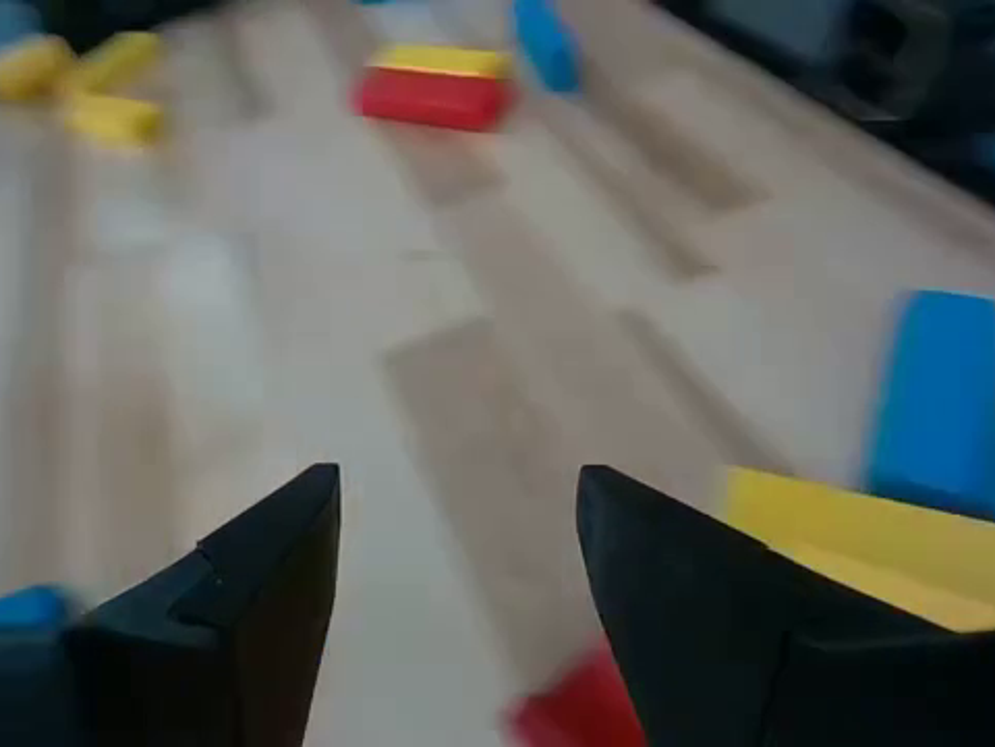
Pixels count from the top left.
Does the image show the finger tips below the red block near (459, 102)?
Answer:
yes
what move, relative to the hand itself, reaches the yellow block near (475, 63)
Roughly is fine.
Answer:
right by 29 mm, up by 94 mm, forward by 311 mm
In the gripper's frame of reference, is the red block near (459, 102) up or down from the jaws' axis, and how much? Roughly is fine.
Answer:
up by 72 mm
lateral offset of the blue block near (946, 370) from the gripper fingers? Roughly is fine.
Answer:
right by 150 mm
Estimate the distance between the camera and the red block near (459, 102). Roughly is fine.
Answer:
354 mm
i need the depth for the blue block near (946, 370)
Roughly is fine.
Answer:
196 mm
